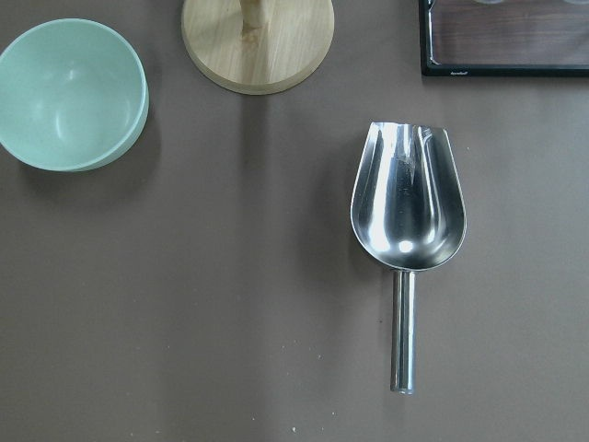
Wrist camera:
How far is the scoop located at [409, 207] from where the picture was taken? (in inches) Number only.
14.8
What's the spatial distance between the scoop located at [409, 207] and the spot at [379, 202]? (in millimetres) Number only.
28
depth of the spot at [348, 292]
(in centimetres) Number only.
39.0
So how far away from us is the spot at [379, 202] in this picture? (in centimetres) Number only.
37.6
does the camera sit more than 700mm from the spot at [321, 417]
no
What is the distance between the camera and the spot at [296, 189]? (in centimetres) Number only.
40.3
